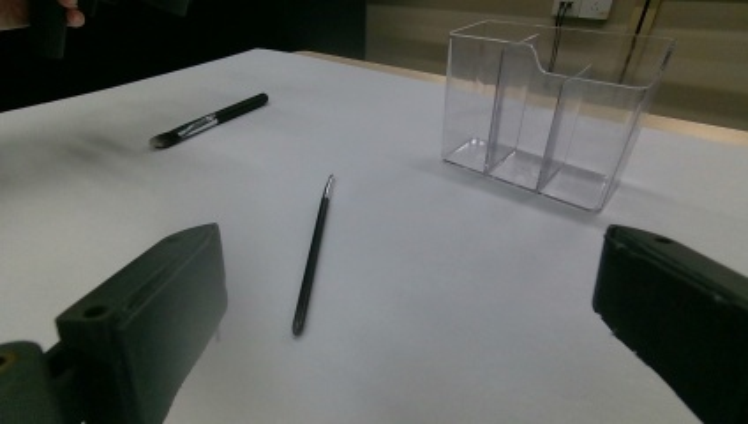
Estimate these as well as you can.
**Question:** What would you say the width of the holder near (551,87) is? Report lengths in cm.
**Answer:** 12.7 cm

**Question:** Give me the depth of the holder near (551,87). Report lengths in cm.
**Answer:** 23.5 cm

